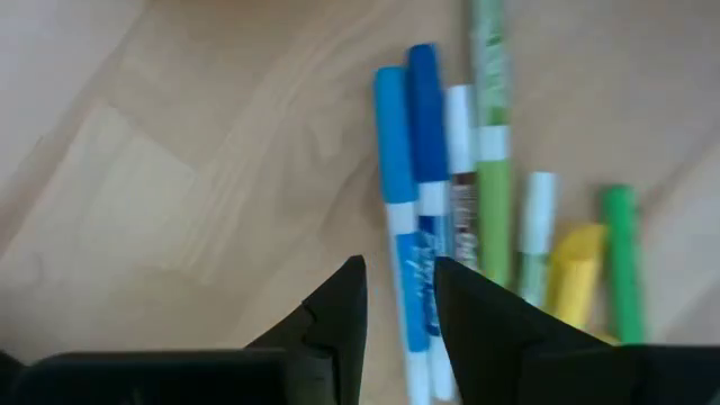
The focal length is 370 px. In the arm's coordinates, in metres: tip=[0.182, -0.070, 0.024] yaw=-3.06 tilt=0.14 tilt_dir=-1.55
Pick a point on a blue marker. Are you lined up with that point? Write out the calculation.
Blue marker: at (393, 214)
Going straight down, the gripper lands at: (387, 233)
Gap right in the picture ≈ 0.002 m
Gap up in the picture ≈ 0.008 m
Picture right, in the arm's axes = (cos(yaw), sin(yaw)) = (cos(-3.06), sin(-3.06)) = (-0.997, -0.082)
Picture up, in the arm's axes = (-sin(yaw), cos(yaw)) = (0.082, -0.997)
Move = gap right × picture right + gap up × picture up = 0.002 × (-0.997, -0.082) + 0.008 × (0.082, -0.997) = (-0.001, -0.008) m
Goal = tip + move = (0.182, -0.070) + (-0.001, -0.008) = (0.181, -0.078) m
Distance to move = √((-0.001)² + (-0.008)²) = 0.008 m
Lined up (within 0.02 m)? 0.008 < 0.02, so yes
